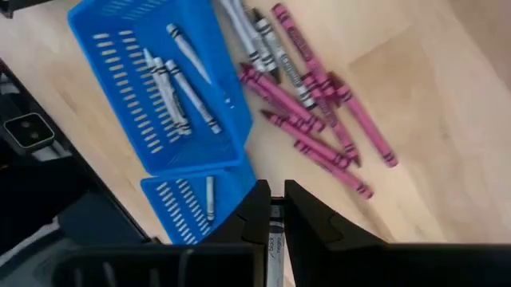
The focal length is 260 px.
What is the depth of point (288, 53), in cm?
20.8
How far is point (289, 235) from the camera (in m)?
0.092
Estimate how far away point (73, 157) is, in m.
0.389
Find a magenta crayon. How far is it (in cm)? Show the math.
Pixel: (350, 100)
Edges: (329, 73), (396, 164)
Span in the image = sqrt((396 - 329)^2 + (164 - 73)^2) = 113 px
True span: about 9.2 cm
Depth = focal length * true span / span in the image = 260 * 9.2 / 113 = 21.2 cm
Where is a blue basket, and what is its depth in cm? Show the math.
Pixel: (117, 26)
Edges: (109, 100), (229, 58)
Span in the image = sqrt((229 - 109)^2 + (100 - 58)^2) = 127 px
True span: about 11.4 cm
Depth = focal length * true span / span in the image = 260 * 11.4 / 127 = 23.3 cm
